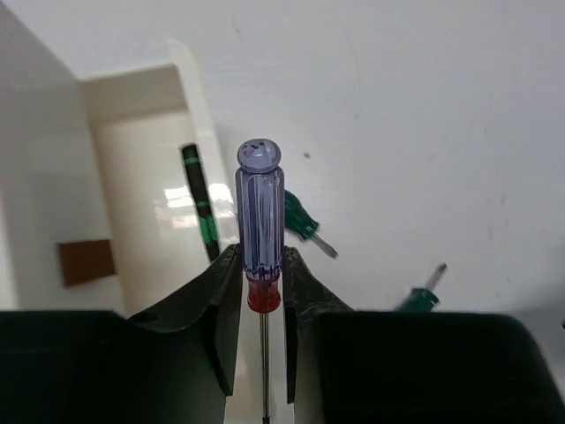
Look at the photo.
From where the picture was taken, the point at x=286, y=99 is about 38.5 centimeters away.
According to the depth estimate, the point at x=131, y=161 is 29.1 centimeters from the camera.
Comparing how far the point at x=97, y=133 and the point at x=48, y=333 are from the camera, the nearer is the point at x=48, y=333.
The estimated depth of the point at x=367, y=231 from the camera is 38.1 centimeters.
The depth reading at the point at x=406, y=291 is 37.9 centimeters.
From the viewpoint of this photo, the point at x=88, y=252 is 17.4 centimeters away.
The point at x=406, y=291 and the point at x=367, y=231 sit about 7.8 centimeters from each other.
